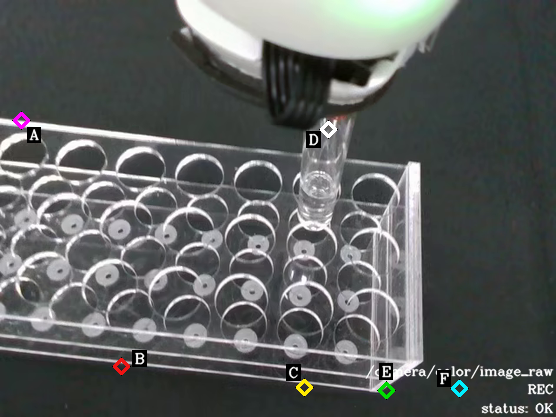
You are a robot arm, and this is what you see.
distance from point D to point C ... 0.137 m
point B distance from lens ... 0.250 m
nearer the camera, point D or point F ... point D
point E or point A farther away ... point A
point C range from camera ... 0.250 m
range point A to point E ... 0.247 m
